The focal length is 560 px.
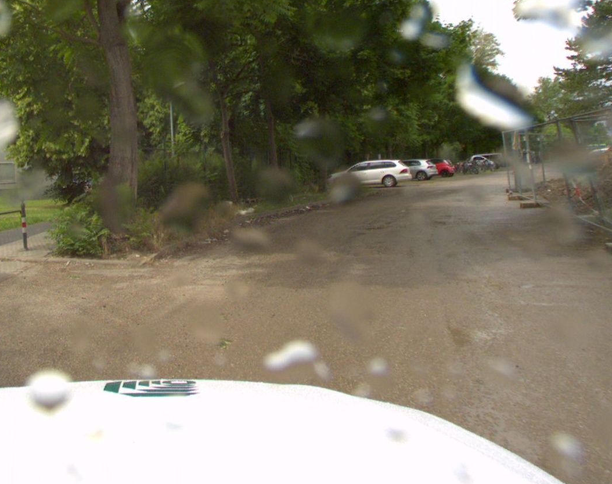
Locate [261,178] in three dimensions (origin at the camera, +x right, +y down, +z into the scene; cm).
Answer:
(-181, -236, 2172)

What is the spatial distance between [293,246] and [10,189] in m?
33.9

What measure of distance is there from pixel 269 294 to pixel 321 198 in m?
14.0

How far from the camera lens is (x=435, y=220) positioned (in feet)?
45.2

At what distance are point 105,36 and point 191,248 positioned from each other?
400 centimetres

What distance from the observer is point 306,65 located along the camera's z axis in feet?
61.4

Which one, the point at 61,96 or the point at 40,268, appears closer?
the point at 40,268

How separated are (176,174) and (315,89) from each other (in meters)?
10.4

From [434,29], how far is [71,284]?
19.8 metres

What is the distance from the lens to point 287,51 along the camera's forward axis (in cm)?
1834

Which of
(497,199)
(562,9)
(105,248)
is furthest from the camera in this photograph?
(497,199)

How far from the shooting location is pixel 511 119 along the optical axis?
79052 millimetres

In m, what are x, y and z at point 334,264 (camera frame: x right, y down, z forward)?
(0.31, 0.31, 8.72)

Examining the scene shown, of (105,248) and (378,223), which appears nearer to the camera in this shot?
(105,248)

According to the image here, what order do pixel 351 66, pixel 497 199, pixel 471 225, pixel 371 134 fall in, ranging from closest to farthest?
pixel 471 225 < pixel 497 199 < pixel 351 66 < pixel 371 134

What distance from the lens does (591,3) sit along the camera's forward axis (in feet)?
44.6

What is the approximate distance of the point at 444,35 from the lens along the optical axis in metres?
22.2

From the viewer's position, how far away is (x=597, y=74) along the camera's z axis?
6533cm

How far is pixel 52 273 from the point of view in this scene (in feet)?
26.2

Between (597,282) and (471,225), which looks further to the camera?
(471,225)

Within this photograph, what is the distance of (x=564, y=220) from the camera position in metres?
12.7

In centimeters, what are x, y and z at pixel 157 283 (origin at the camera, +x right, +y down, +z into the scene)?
(-197, 57, 734)

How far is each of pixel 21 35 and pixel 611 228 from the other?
10.7 m
